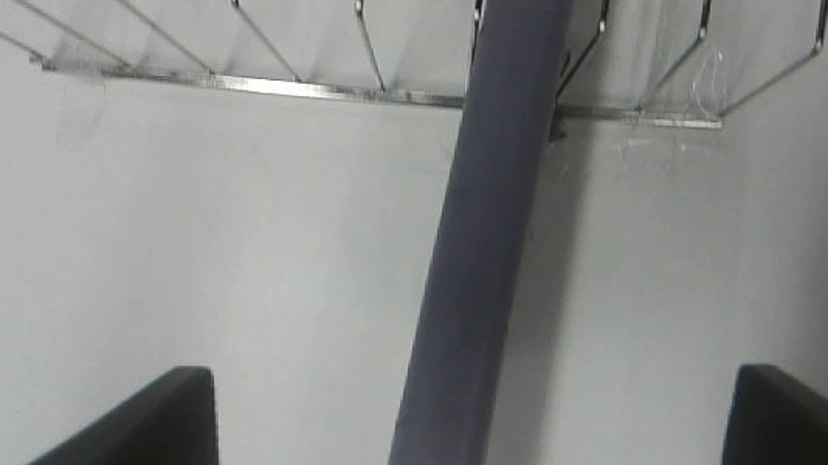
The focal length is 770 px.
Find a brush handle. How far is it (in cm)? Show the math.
Position in the image: (487, 247)
Edge pixels: (437, 238), (520, 255)
Size in pixels = √((520 − 437)² + (255 − 238)²) = 85 px
Actual size ≈ 2.7 cm
Depth = focal length × actual size / size in pixels = 770 × 2.7 / 85 = 24.5 cm
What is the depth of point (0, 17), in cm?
34.4
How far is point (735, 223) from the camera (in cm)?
34.3
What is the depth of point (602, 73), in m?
0.345
